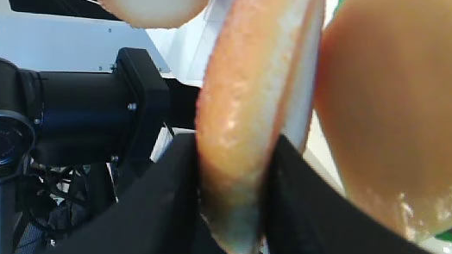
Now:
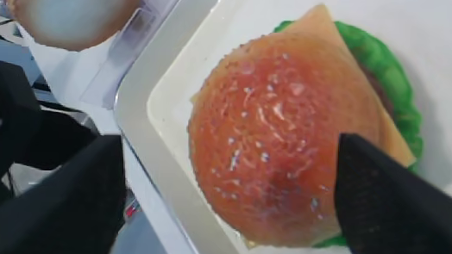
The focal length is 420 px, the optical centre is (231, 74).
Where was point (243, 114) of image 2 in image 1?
moved
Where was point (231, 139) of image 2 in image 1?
moved
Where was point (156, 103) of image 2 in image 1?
hidden
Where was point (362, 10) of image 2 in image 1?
out of view
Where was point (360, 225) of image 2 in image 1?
on the gripper
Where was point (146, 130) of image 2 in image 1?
hidden
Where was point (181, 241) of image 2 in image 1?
hidden
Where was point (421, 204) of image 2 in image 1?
on the gripper
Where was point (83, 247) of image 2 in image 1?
on the gripper
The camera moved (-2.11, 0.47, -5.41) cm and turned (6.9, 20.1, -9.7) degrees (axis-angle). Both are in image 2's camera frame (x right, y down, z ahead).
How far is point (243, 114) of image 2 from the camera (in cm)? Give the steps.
Same point in image 1: it moved, so can't triangulate
Depth ≈ 15.7 cm
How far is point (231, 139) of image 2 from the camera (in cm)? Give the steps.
Same point in image 1: it moved, so can't triangulate
Depth ≈ 15.7 cm
